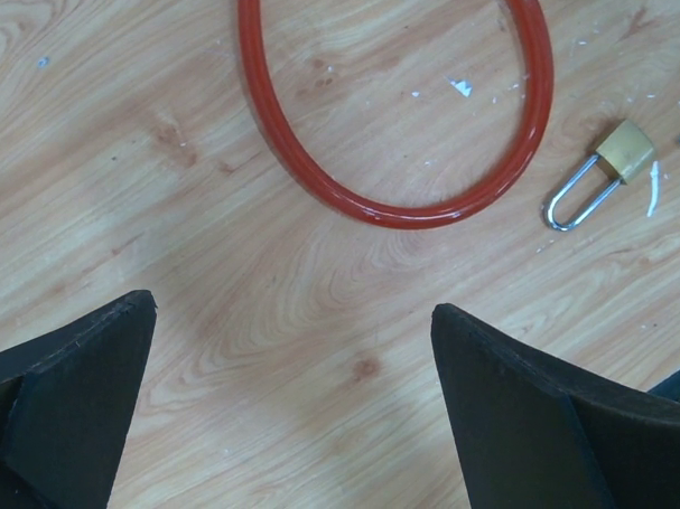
**Question:** If the gripper swept sideways toward the brass padlock, which of its sides, right or left, would the gripper reach last, as seen from the camera?
(1) right
(2) left
**Answer:** (1)

**Question:** Annotating this image, I draw a line starting at the gripper and ending at the brass padlock. Does it head right or left?
(1) right
(2) left
**Answer:** (1)

